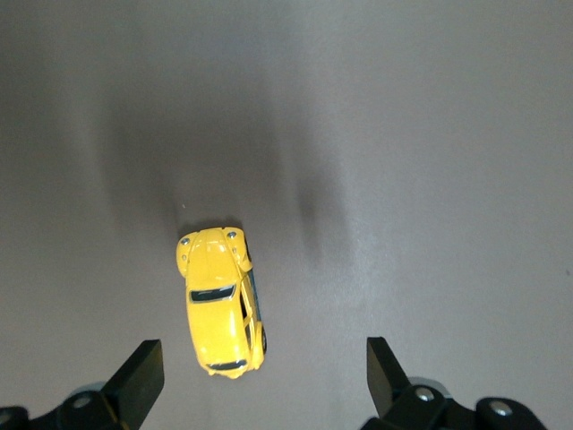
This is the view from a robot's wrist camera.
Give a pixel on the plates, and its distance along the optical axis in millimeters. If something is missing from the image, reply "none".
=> none
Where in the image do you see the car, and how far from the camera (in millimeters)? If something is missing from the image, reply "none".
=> column 220, row 301, 202 mm
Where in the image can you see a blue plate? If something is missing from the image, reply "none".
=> none
